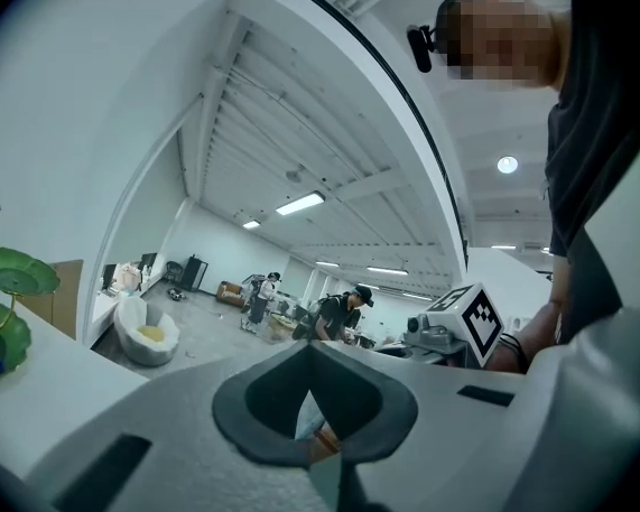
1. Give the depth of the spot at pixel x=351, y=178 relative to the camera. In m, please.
2.11 m.
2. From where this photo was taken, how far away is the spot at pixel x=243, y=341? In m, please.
2.82 m.
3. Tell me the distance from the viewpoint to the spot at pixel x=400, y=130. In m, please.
1.03 m.
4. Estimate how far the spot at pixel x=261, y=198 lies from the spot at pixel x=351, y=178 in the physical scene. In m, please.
2.14 m.
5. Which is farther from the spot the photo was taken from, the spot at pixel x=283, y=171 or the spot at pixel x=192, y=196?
The spot at pixel x=192, y=196.
